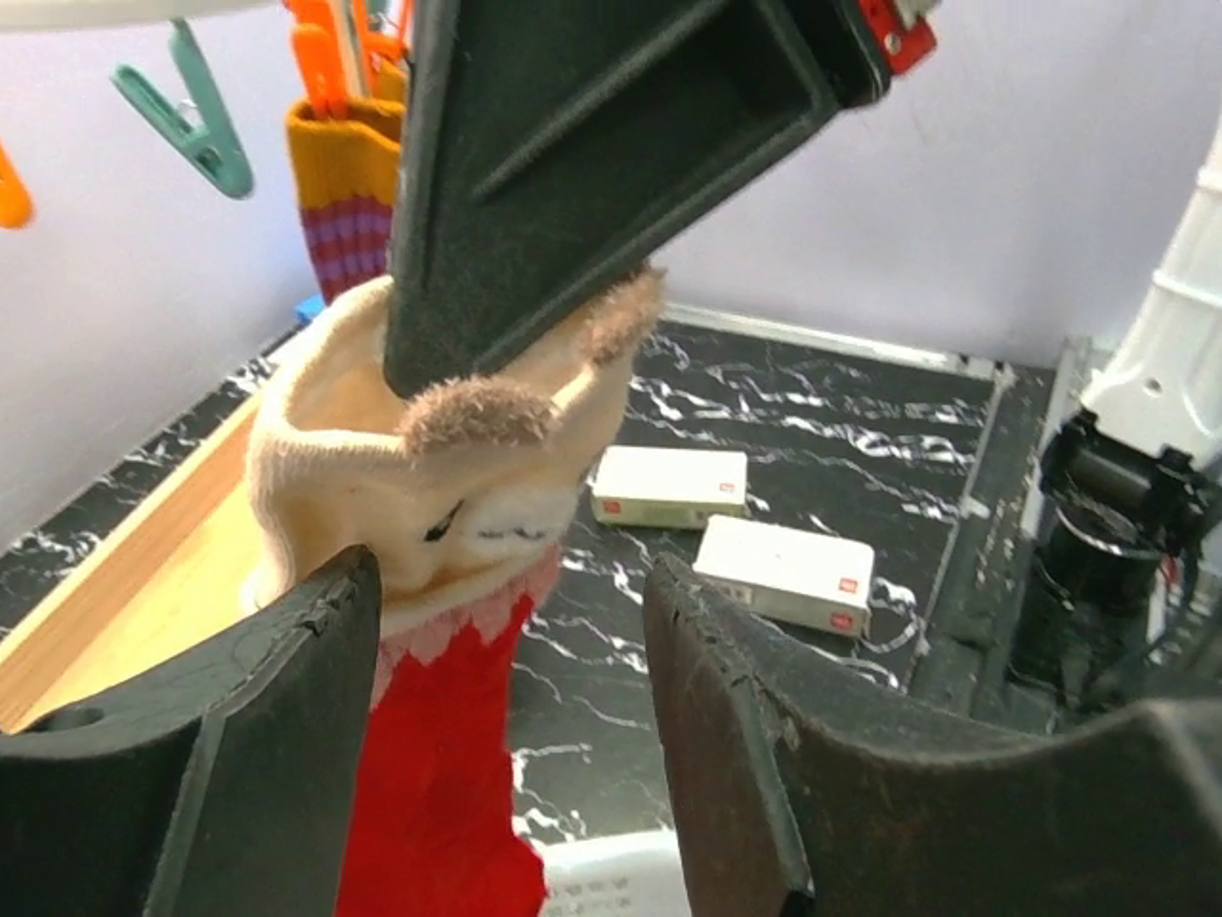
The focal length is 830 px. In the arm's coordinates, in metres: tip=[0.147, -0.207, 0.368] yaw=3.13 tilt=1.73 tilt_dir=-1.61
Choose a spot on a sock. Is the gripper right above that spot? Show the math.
Sock: pixel (438, 478)
Where the gripper would land: (508, 564)
Offset right in the picture ≈ -0.007 m
Offset up in the picture ≈ -0.011 m (as if seen from straight overhead; perspective puts the point's pixel above the landing spot)
Picture right, in the arm's axes = (cos(yaw), sin(yaw)) = (cos(3.13), sin(3.13)) = (-1.000, 0.012)
Picture up, in the arm's axes = (-sin(yaw), cos(yaw)) = (-0.012, -1.000)
Move = offset right * picture right + offset up * picture up = -0.007 * (-1.000, 0.012) + (-0.011) * (-0.012, -1.000) = (0.007, 0.011) m
Target = tip + move = (0.147, -0.207) + (0.007, 0.011) = (0.154, -0.196) m
Distance to move = sqrt(0.007^2 + 0.011^2) = 0.013 m
Lined up (within 0.02 m)? 0.013 < 0.02, so yes
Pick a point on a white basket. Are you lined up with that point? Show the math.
White basket: pixel (611, 874)
Where the gripper would land: (508, 564)
Offset right in the picture ≈ 0.011 m
Offset up in the picture ≈ 0.053 m (as if seen from straight overhead; perspective puts the point's pixel below the landing spot)
Picture right, in the arm's axes = (cos(yaw), sin(yaw)) = (cos(3.13), sin(3.13)) = (-1.000, 0.012)
Picture up, in the arm's axes = (-sin(yaw), cos(yaw)) = (-0.012, -1.000)
Move = offset right * picture right + offset up * picture up = 0.011 * (-1.000, 0.012) + 0.053 * (-0.012, -1.000) = (-0.012, -0.053) m
Target = tip + move = (0.147, -0.207) + (-0.012, -0.053) = (0.135, -0.260) m
Distance to move = sqrt((-0.012)^2 + (-0.053)^2) = 0.054 m
Lined up (within 0.02 m)? 0.054 >= 0.02, so no
